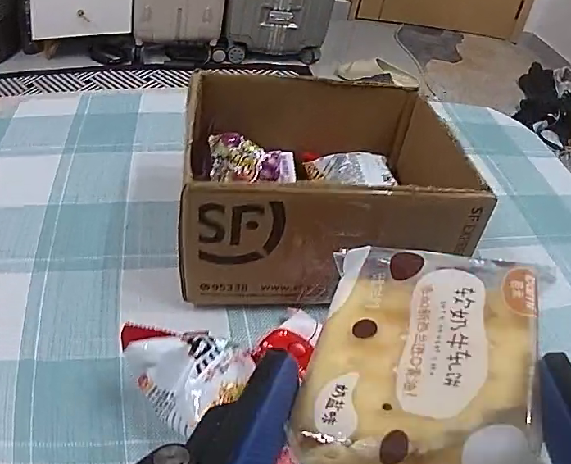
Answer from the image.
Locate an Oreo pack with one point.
I'd need a view that shows the Oreo pack, and this one doesn't.

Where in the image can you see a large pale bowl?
I can't find the large pale bowl in this picture.

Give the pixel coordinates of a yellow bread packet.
(423, 370)

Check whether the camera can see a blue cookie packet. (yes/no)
No.

